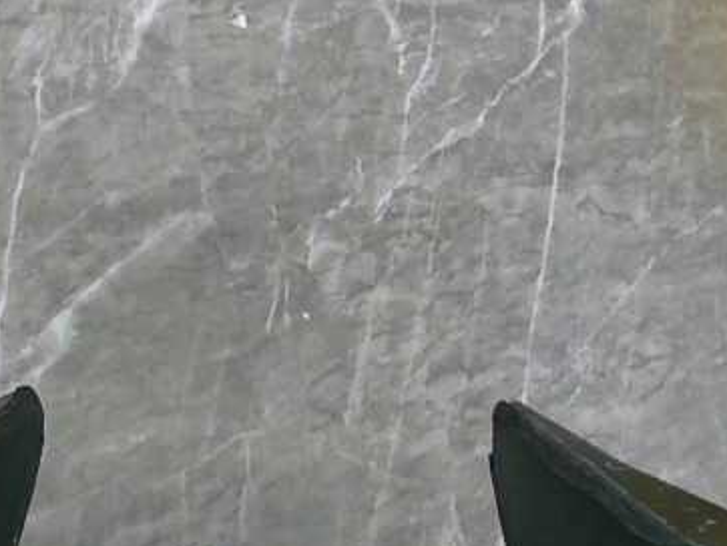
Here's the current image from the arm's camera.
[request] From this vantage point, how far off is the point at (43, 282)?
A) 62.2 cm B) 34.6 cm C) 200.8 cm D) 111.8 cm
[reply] B
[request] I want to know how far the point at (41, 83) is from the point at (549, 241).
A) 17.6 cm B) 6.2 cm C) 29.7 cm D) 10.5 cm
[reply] C
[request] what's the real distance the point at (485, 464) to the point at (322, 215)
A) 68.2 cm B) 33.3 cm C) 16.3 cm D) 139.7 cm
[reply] C
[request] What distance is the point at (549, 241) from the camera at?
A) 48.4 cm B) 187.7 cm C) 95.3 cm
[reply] A
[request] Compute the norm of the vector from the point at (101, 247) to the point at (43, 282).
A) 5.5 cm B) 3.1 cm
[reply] B
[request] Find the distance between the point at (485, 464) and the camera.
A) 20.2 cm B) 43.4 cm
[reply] B
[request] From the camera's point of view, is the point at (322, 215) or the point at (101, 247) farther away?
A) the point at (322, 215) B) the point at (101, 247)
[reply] A
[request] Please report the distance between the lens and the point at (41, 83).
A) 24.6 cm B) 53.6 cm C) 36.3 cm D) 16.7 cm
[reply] C
